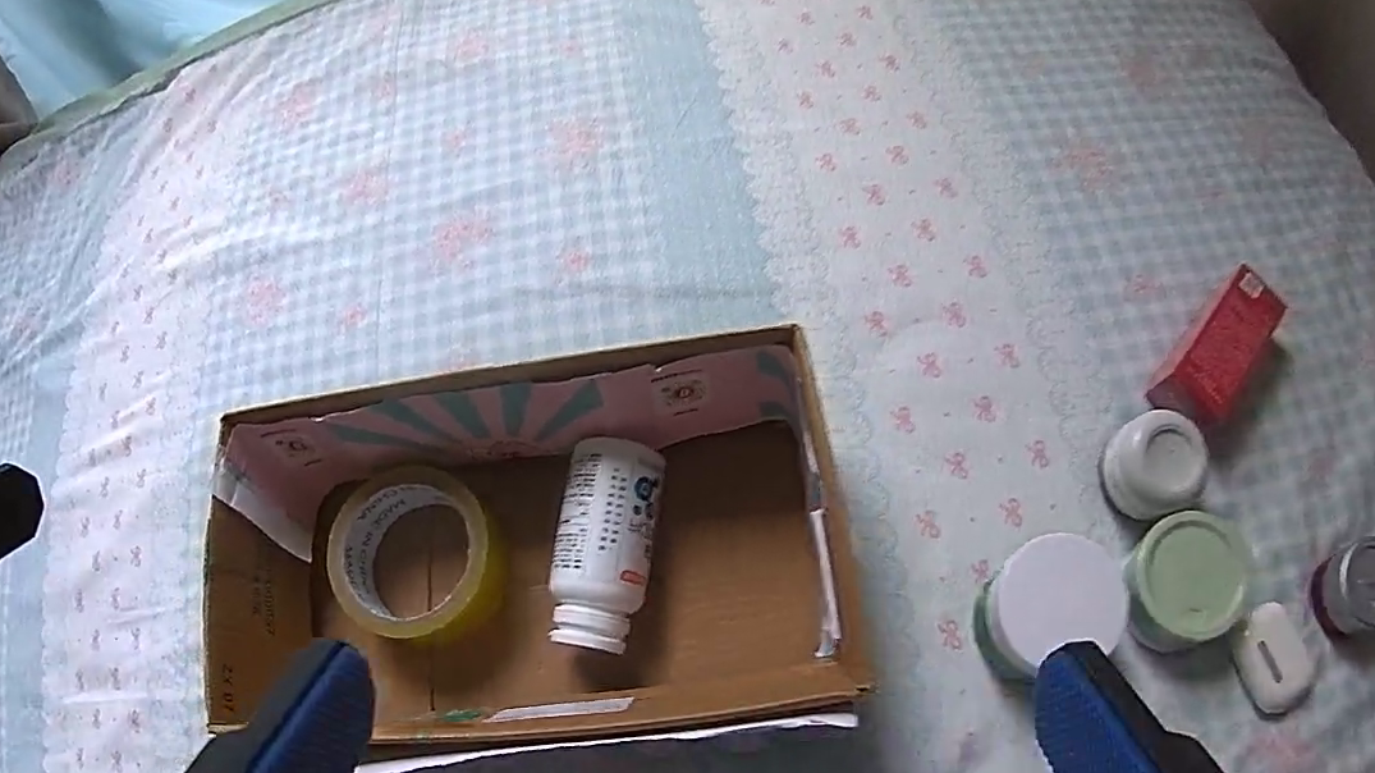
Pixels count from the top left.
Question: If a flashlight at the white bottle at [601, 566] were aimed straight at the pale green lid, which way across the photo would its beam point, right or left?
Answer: right

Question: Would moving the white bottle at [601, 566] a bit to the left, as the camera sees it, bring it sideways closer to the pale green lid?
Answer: no

